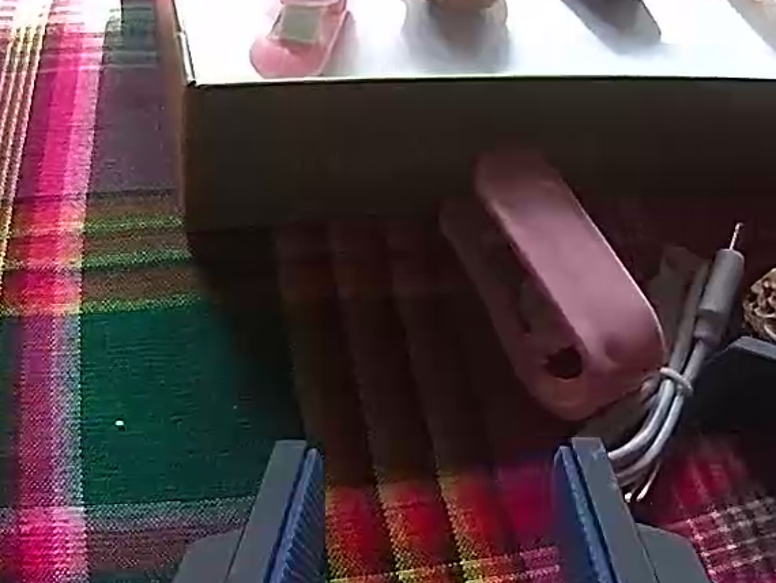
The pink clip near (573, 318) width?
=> 0.025 meters
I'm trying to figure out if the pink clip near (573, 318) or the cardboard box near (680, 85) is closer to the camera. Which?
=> the pink clip
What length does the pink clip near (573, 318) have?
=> 0.047 meters
